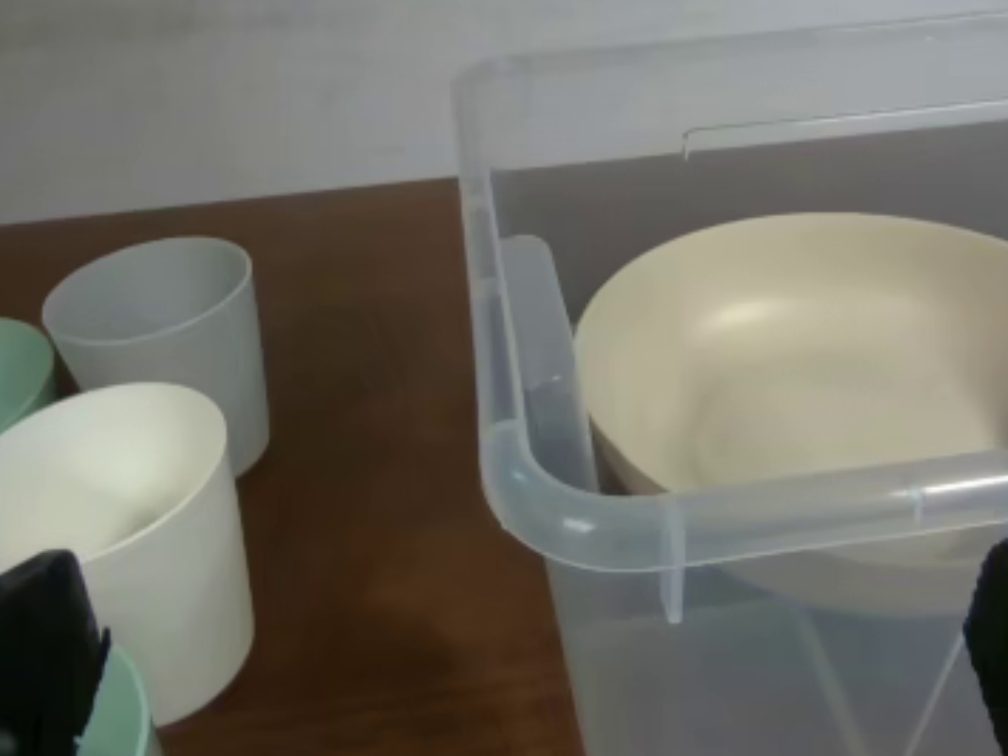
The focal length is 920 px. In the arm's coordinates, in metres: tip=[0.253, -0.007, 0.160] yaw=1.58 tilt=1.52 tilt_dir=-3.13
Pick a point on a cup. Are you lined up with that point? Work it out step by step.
Cup: at (154, 338)
Spot straight below the gripper: below the image
Offset right in the image ≈ -0.143 m
Offset up in the image ≈ 0.201 m
Image right, in the arm's axes = (cos(yaw), sin(yaw)) = (cos(1.58), sin(1.58)) = (-0.009, 1.000)
Image up, in the arm's axes = (-sin(yaw), cos(yaw)) = (-1.000, -0.009)
Move = offset right × image right + offset up × image up = -0.143 × (-0.009, 1.000) + 0.201 × (-1.000, -0.009) = (-0.200, -0.145) m
Target = tip + move = (0.253, -0.007) + (-0.200, -0.145) = (0.053, -0.152) m
Distance to move = √((-0.200)² + (-0.145)²) = 0.247 m
Lined up (within 0.02 m)? 0.247 ≥ 0.02, so no
